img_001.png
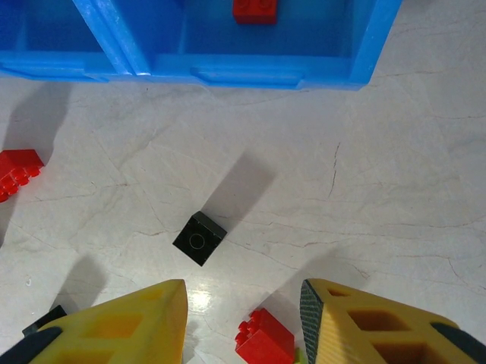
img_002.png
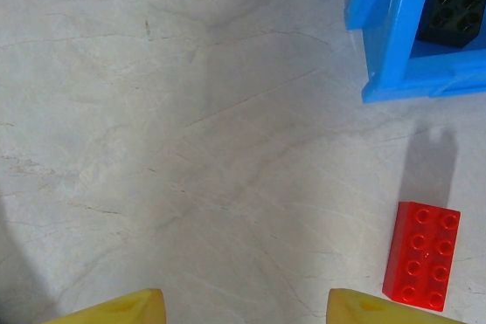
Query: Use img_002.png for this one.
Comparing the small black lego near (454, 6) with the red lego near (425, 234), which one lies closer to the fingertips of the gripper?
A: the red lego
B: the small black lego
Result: A
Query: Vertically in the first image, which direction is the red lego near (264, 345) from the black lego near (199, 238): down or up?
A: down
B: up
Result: A
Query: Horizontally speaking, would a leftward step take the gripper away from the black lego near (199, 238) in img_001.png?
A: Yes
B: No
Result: B
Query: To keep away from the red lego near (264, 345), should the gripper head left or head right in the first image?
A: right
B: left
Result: B
